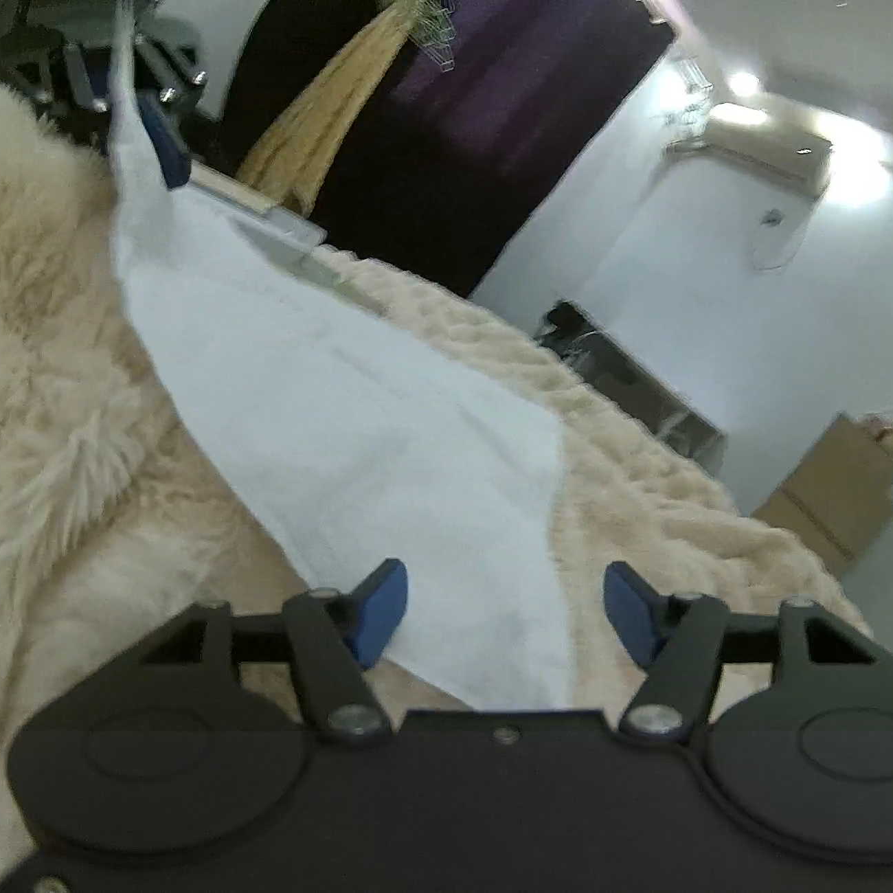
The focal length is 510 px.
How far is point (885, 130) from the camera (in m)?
1.726
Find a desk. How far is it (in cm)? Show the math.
Pixel: (619, 378)
Opposite edges: (546, 314), (720, 463)
Span in pixels = √((720 − 546)² + (463 − 314)²) = 229 px
Real span ≈ 110.7 cm
Distance from the camera = focal length × real span / span in pixels = 510 × 110.7 / 229 = 246.5 cm
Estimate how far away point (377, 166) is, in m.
2.037
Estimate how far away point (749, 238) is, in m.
2.495
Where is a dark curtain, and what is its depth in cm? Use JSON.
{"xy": [461, 123], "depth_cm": 211.0}
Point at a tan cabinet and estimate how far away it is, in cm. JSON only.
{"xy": [839, 481], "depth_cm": 152.7}
